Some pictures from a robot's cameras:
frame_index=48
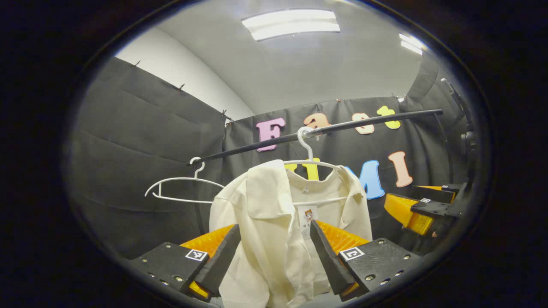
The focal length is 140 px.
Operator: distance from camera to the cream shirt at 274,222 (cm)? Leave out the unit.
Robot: 26
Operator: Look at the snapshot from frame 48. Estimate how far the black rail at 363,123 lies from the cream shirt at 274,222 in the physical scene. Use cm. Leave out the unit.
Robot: 35
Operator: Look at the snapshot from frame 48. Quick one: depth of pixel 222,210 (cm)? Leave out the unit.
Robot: 22
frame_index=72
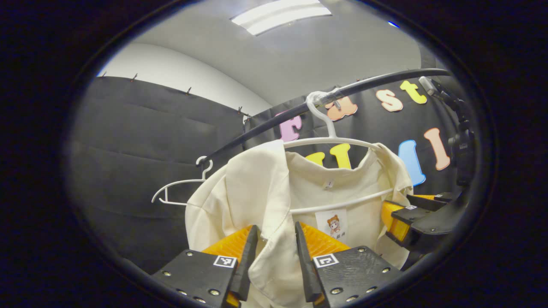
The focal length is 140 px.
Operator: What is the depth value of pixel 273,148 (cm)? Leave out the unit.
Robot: 16
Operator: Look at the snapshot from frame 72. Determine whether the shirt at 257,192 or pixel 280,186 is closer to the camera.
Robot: pixel 280,186
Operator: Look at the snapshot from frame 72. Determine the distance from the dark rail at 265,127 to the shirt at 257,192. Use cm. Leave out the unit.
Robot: 20
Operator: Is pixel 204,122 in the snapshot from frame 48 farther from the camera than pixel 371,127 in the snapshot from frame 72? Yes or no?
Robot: yes
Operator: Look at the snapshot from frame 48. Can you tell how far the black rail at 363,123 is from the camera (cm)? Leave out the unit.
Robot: 30
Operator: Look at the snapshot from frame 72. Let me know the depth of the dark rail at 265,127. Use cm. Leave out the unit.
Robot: 30
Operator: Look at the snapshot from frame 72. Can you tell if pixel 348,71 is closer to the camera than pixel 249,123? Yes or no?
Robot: no
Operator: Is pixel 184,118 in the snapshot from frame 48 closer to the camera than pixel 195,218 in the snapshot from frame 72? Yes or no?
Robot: no
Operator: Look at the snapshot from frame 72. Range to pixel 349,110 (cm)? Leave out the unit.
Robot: 90
